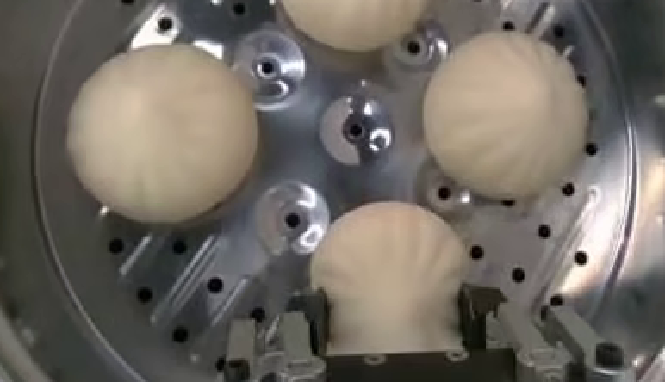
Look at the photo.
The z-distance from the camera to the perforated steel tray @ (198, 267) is 255 mm.
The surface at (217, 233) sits 257 mm from the camera.
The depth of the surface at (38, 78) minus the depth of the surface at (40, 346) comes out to 58 mm.
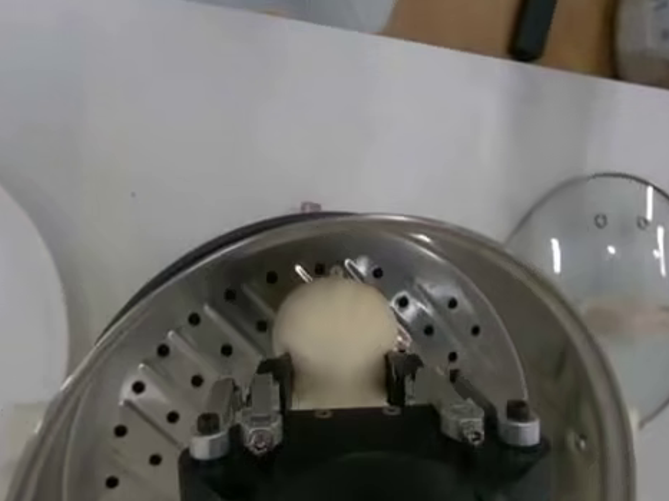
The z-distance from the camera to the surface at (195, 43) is 372 mm.
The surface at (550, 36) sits 1291 mm from the camera.
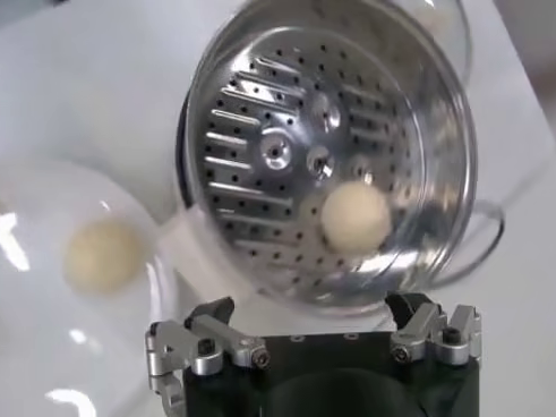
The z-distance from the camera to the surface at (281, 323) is 543 mm.
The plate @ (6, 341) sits 418 mm from the camera.
